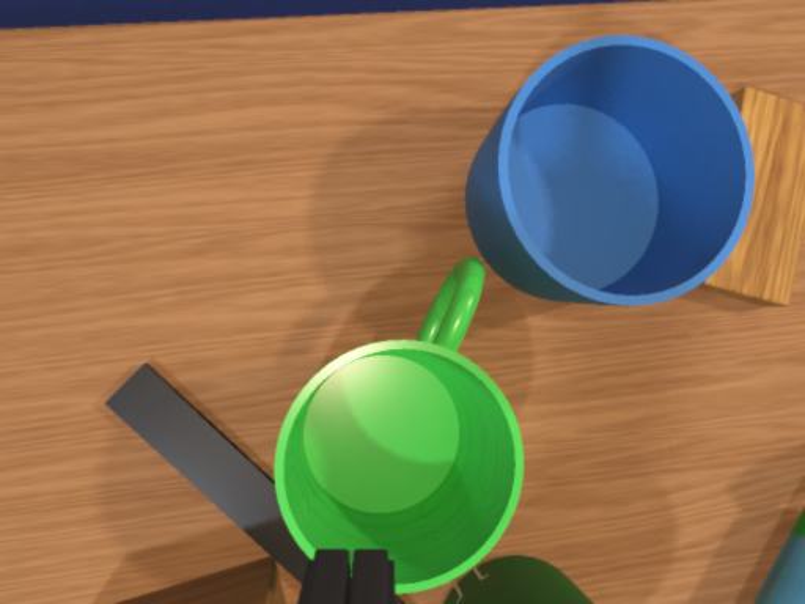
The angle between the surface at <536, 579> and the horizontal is 90°.
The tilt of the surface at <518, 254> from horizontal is 88°.
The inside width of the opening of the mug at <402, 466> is 3.3 inches.
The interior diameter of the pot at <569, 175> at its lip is 3.8 inches.
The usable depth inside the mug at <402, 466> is 2.6 inches.
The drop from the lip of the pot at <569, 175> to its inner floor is 2.4 inches.
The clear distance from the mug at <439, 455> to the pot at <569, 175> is 0.4 inches.
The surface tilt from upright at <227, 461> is 90°.
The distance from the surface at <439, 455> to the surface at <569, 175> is 5.7 inches.
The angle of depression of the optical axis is 82°.
